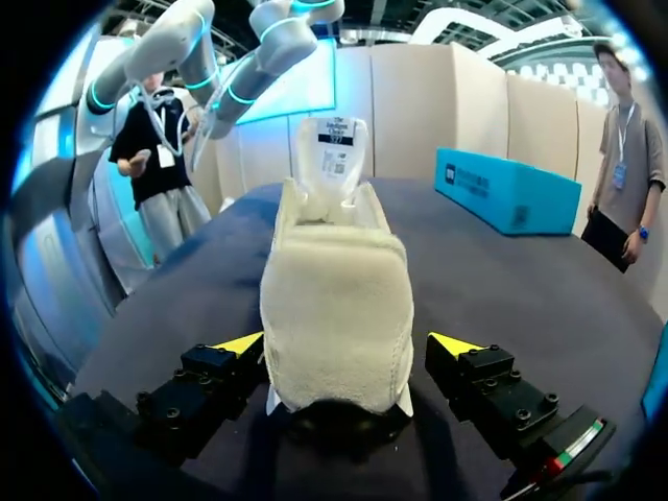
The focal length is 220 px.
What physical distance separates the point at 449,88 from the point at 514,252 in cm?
160.0

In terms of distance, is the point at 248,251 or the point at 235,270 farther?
the point at 248,251

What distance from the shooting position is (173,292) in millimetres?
221

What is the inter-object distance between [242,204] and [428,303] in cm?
57.7

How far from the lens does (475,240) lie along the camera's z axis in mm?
327

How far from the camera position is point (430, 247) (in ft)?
1.010

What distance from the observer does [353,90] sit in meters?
1.480

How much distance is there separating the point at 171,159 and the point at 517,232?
1320mm

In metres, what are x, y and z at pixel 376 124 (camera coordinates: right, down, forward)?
(0.235, -1.118, 1.606)

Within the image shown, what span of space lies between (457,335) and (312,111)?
1691mm

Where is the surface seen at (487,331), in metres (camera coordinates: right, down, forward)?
(0.129, 0.068, 0.165)

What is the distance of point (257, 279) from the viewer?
0.819 feet

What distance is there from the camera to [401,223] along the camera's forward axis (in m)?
0.392

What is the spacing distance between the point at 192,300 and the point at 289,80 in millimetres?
1722

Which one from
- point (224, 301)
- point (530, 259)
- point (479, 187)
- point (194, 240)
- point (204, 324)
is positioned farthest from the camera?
point (479, 187)

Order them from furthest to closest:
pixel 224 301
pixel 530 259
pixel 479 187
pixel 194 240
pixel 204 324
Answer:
1. pixel 479 187
2. pixel 194 240
3. pixel 530 259
4. pixel 224 301
5. pixel 204 324

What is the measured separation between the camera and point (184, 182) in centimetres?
86.1

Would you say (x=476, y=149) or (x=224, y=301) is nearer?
(x=224, y=301)

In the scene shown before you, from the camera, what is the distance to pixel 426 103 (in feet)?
4.319

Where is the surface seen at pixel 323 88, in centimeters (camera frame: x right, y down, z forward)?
(-18.4, -122.4, 124.0)

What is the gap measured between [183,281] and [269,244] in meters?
0.149

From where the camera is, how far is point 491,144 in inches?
56.33

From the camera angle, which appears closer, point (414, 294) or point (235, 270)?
point (414, 294)
